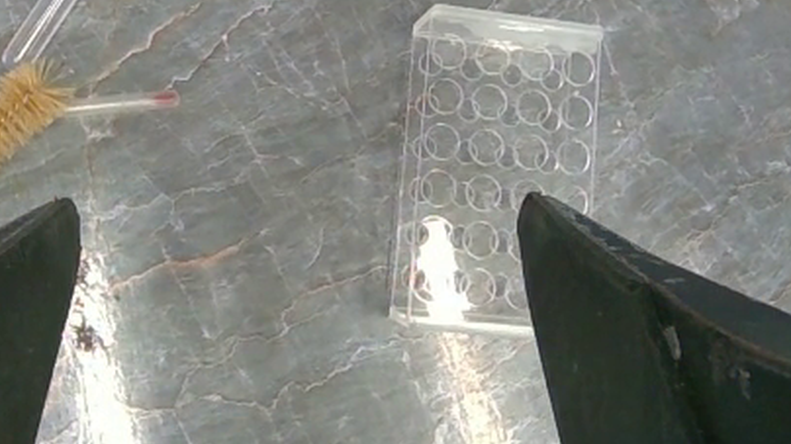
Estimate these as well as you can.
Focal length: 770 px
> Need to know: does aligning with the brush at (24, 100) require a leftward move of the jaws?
Yes.
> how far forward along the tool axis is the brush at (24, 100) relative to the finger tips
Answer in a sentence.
The axial distance from the jaws to the brush at (24, 100) is 0.120 m.
